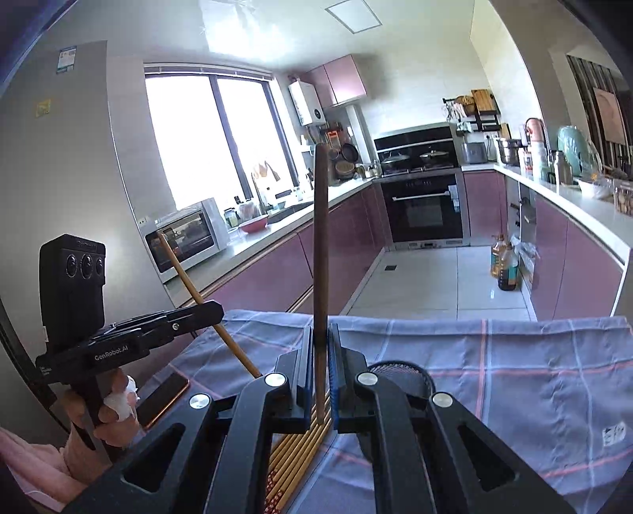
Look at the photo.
I wonder if the dark phone at 166,395 is further away from the camera than the surface at 443,281.
nope

what's the gap in depth from the surface at 206,134 to the surface at 397,101
Reply in plain English.
Just about 67.8 centimeters.

What depth would a depth sensor at the camera report for the cloth at 514,376? Reply in plain English.
It's about 21.5 centimeters away.

Which is further off, the surface at 448,334 or the surface at 346,79? Reply in plain English.
The surface at 346,79 is farther.

